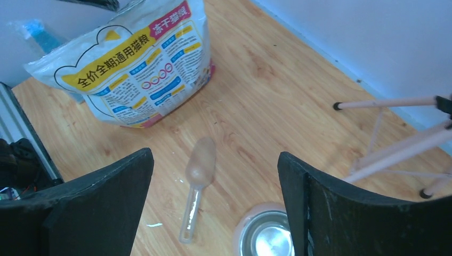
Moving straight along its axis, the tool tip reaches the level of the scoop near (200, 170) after 0.176 meters.
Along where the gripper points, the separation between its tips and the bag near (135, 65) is 0.249 meters.
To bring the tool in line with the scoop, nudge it left.
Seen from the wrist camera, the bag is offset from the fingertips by 0.146 meters to the left.
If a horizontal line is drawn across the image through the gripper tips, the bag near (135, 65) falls above it.
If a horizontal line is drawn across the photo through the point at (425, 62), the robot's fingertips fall below it.
